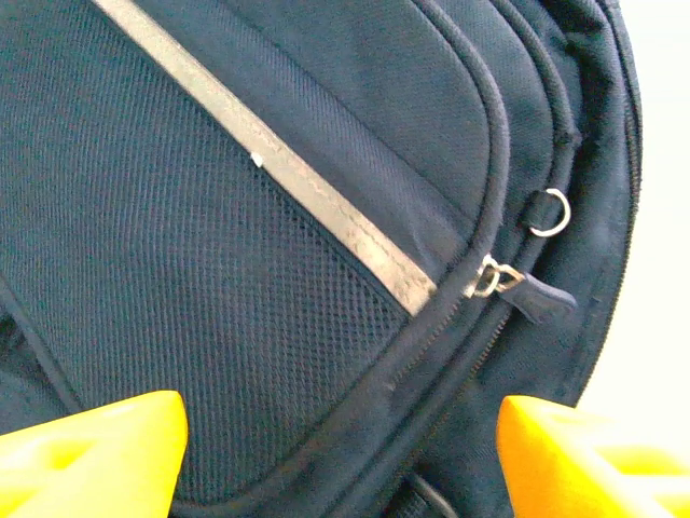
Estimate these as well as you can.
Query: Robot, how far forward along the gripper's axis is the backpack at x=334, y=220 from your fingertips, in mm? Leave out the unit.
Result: 35
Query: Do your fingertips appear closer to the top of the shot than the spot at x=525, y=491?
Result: yes
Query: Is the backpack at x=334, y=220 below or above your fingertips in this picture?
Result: above
